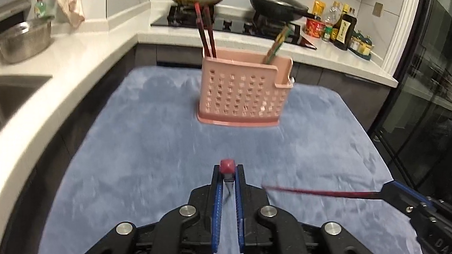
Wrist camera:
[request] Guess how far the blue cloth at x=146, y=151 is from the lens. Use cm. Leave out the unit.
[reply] 35.3
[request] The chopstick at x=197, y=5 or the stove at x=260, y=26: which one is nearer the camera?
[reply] chopstick
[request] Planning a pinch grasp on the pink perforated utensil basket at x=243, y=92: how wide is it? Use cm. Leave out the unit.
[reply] 18.0
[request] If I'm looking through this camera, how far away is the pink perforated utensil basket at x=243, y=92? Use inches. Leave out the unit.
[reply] 15.6
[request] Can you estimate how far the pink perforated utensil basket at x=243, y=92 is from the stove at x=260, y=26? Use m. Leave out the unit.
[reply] 0.715
